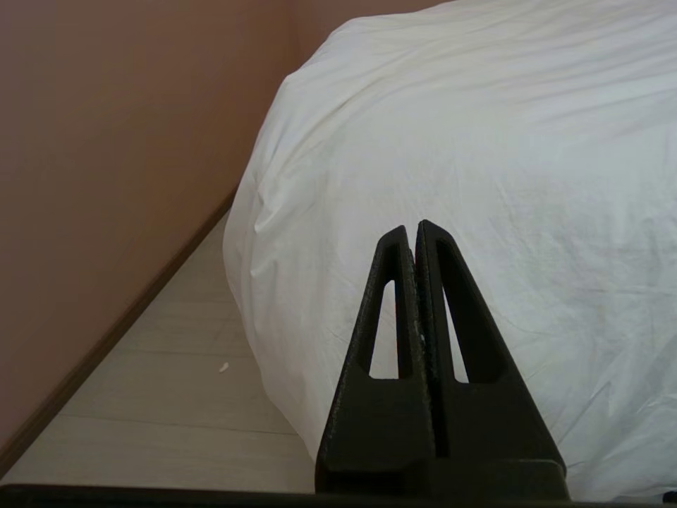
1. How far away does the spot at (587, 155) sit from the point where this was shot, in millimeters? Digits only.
410
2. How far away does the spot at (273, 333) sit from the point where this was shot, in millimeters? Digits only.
529
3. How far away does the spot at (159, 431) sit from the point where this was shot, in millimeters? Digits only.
993
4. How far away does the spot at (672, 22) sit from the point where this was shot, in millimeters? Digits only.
800
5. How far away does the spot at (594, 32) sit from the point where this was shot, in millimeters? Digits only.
781
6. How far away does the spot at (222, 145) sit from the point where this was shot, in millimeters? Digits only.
1776
